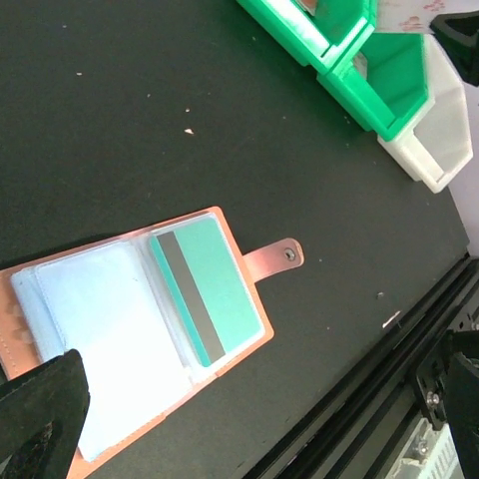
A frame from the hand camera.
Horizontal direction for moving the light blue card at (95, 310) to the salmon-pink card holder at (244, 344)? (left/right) right
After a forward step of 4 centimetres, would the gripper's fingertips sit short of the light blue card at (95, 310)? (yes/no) yes
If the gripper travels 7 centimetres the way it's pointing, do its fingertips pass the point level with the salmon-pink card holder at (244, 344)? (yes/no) no
